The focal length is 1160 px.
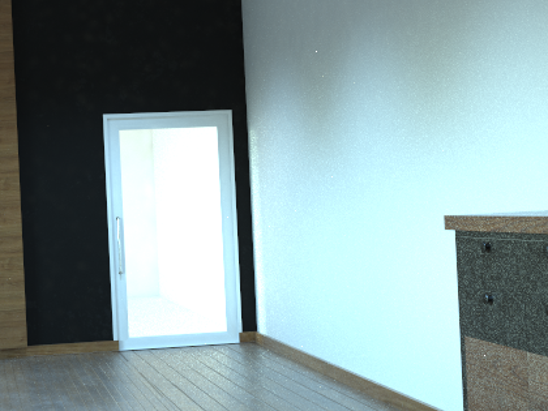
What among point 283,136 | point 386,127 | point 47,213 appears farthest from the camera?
point 47,213

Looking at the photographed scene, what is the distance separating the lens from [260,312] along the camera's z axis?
10642mm

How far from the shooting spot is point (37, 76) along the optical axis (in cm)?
1029

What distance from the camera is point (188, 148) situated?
35.0 ft

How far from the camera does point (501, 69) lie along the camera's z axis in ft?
18.7

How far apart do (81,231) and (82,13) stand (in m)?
1.98

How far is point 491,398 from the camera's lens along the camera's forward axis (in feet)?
13.9

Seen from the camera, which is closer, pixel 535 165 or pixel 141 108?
pixel 535 165

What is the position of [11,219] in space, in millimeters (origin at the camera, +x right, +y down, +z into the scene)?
(-2338, 128, 10124)

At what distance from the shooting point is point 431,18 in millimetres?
6500

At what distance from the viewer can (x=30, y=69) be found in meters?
10.3

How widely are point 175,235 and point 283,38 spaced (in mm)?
2252

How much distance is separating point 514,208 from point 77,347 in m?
5.66

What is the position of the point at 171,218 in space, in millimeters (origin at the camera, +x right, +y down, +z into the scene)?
(-944, 120, 10621)

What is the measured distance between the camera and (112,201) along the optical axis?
1045cm

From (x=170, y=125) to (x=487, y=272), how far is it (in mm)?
6664

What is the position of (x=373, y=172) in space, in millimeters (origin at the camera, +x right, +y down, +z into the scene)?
(632, -209, 7518)

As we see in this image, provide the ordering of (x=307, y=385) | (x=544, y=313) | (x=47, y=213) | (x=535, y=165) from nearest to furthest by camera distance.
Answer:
(x=544, y=313) < (x=535, y=165) < (x=307, y=385) < (x=47, y=213)

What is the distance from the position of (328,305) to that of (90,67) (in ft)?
11.1

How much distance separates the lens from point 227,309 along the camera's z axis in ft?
35.2

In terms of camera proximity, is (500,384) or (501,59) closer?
(500,384)

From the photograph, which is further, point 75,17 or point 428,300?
point 75,17

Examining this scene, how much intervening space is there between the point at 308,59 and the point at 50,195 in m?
2.92
